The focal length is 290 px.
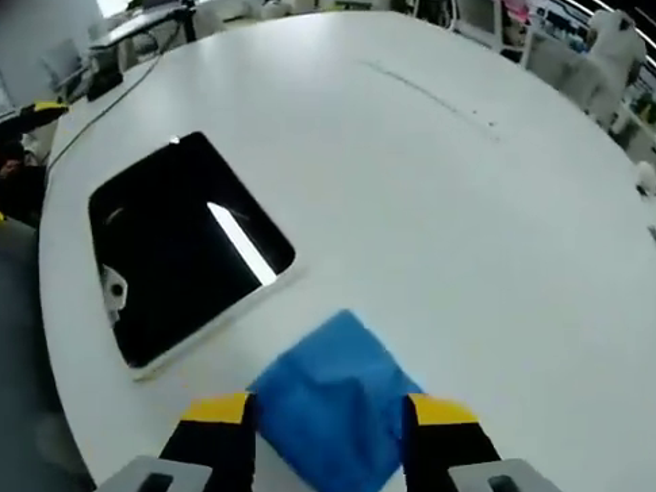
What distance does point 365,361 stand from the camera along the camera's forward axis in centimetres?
15.2

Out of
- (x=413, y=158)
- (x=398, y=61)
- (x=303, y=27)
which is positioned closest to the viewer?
(x=413, y=158)

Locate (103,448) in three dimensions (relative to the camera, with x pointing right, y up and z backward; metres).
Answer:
(-0.167, -0.147, -0.121)

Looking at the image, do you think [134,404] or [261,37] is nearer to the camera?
[134,404]

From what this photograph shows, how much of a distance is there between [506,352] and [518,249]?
0.105m

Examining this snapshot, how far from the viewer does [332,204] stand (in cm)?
24.5

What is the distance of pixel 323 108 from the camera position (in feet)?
1.098

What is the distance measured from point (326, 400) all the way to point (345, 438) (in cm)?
2.6

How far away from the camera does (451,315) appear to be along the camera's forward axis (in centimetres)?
19.5

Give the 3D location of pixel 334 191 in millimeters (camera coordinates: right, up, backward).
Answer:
(6, 49, -254)

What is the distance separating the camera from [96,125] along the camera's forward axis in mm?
348

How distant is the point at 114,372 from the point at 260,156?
0.242 m

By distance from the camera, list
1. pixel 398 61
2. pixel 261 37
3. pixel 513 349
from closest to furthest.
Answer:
pixel 513 349
pixel 398 61
pixel 261 37

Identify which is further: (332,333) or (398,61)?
(398,61)

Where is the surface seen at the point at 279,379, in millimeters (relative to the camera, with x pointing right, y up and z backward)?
(-29, -80, -157)

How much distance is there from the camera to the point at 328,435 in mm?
136

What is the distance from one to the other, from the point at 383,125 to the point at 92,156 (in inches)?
16.00

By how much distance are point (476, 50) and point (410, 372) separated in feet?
3.034

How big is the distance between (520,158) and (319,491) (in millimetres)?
427

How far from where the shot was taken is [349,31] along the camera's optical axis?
1.901 feet

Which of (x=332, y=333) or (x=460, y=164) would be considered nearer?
(x=332, y=333)

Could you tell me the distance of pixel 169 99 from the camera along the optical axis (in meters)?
0.366

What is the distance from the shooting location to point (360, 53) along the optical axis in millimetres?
474
